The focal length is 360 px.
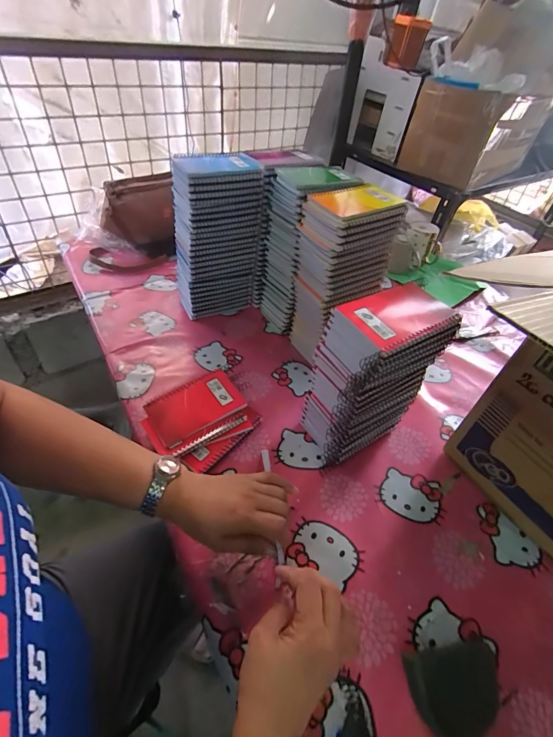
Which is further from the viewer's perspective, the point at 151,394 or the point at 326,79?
the point at 326,79

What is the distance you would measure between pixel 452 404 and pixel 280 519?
413 mm

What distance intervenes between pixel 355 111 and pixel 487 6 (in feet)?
1.200

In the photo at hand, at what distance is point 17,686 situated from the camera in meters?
0.188

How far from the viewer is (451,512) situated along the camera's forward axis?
50.1 cm

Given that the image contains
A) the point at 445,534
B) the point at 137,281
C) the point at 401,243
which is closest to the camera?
the point at 445,534

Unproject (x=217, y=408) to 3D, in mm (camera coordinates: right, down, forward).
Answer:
(-88, 58, 535)

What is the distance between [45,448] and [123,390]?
238 mm

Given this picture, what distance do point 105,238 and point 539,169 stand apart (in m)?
1.322

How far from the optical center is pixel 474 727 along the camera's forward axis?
33.8 centimetres

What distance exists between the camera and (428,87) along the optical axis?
87.5 centimetres

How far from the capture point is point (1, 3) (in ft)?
3.906

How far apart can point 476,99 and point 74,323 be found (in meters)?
1.220

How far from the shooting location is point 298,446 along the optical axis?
0.552 m

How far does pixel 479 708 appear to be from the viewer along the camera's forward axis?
1.157 ft

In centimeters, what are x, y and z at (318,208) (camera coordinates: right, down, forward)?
(5.9, -23.0, 50.8)

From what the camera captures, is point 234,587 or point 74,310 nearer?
point 234,587

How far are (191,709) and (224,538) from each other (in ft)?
2.653

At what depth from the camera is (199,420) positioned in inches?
20.39

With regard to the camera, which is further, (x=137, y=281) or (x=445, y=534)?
(x=137, y=281)

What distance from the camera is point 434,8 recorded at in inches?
43.20

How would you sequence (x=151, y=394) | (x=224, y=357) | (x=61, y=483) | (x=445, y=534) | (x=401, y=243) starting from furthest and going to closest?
(x=401, y=243)
(x=224, y=357)
(x=151, y=394)
(x=445, y=534)
(x=61, y=483)

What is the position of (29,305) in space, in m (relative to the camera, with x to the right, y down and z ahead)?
(-0.699, -0.180, 0.995)
